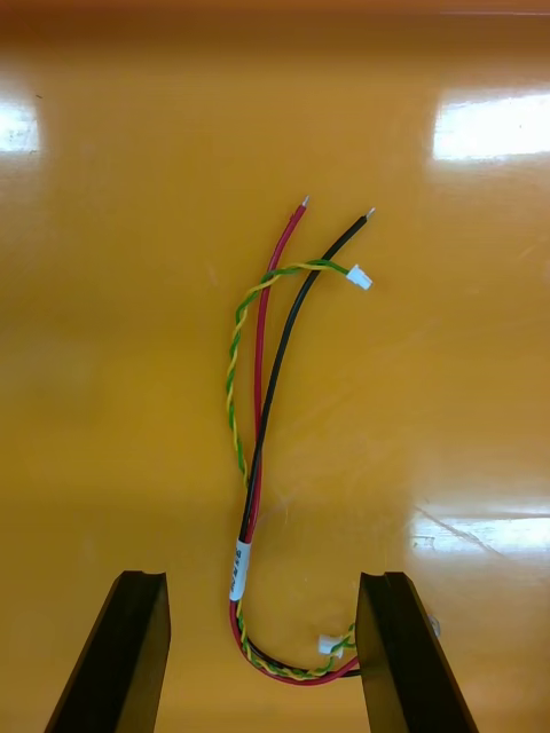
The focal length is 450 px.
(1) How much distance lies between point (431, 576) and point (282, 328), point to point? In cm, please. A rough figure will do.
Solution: My estimate is 10cm.
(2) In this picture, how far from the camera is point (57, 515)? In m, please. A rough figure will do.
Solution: Roughly 0.14m.
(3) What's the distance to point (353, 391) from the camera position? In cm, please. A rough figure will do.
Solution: Somewhere near 13cm.
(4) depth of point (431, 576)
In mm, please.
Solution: The camera is 149mm from point (431, 576).
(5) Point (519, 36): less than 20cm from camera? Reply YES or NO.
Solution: YES.
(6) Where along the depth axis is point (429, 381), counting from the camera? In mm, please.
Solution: Maybe 127mm.
